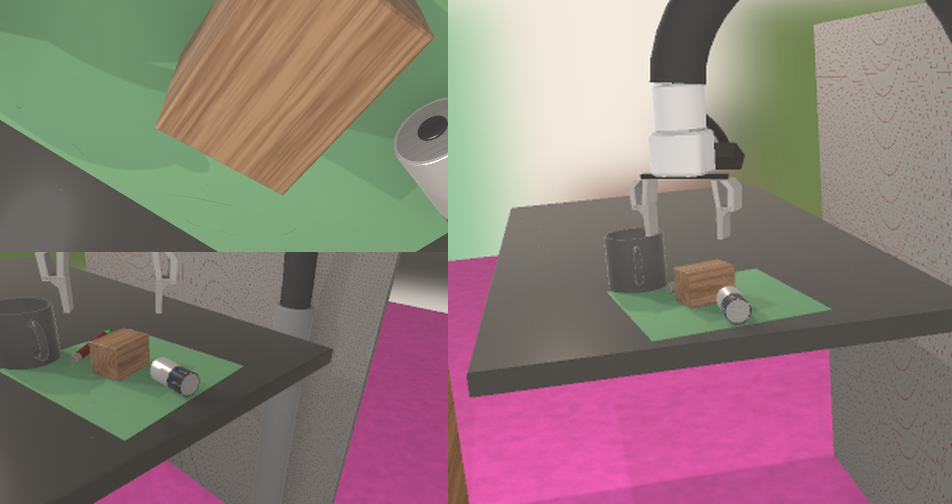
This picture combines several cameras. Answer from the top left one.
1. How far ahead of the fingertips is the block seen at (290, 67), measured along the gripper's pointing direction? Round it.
around 5 centimetres
